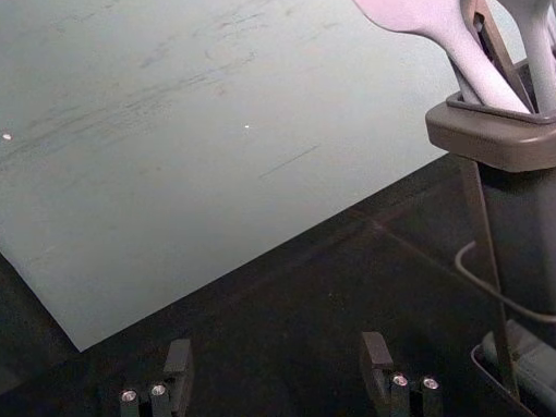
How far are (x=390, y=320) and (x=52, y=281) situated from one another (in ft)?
1.880

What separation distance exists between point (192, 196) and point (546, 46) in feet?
1.995

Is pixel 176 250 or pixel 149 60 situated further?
pixel 176 250

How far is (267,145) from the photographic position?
2.437 feet

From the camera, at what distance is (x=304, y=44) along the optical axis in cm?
70.3

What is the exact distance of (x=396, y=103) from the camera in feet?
2.646

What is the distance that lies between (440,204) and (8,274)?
1.984ft

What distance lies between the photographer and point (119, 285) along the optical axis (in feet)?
2.419

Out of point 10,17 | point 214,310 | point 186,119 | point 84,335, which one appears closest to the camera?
point 214,310

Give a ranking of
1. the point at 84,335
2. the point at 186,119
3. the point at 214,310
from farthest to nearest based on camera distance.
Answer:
the point at 84,335
the point at 186,119
the point at 214,310

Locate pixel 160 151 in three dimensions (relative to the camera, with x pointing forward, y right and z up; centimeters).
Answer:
(68.1, -18.9, 9.1)

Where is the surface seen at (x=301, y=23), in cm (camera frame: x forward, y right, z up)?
(68.8, 3.9, 30.4)

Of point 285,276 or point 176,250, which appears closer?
point 285,276

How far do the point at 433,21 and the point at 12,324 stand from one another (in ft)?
2.269

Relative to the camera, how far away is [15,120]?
591 mm

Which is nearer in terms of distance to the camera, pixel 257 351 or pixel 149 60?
pixel 257 351

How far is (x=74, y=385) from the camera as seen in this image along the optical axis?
0.398 metres

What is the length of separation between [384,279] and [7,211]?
563 millimetres

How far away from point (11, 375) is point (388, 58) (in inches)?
31.61

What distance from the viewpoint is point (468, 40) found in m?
0.184

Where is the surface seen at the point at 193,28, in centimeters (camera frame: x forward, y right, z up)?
(63.2, -12.9, 27.4)

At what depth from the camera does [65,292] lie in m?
0.708

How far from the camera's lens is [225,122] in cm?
70.2
